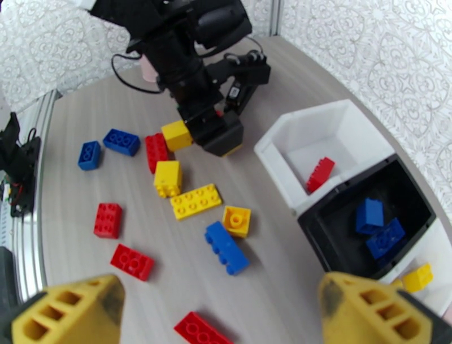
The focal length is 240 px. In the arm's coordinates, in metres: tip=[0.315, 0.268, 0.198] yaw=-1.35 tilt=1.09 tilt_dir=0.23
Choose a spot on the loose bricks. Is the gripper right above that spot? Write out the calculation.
Loose bricks: at (195, 201)
Going straight down, the gripper lands at: (228, 308)
Error right in the picture: about -0.044 m
Error up in the picture: about 0.142 m
Picture right, in the arm's axes = (cos(yaw), sin(yaw)) = (cos(-1.35), sin(-1.35)) = (0.219, -0.976)
Picture up, in the arm's axes = (-sin(yaw), cos(yaw)) = (0.976, 0.219)
Move = error right * picture right + error up * picture up = -0.044 * (0.219, -0.976) + 0.142 * (0.976, 0.219) = (0.129, 0.074) m
New position = tip + move = (0.315, 0.268) + (0.129, 0.074) = (0.444, 0.342) m
Distance to move = sqrt(0.129^2 + 0.074^2) = 0.149 m
Lined up (within 0.02 m)? 0.149 >= 0.02, so no
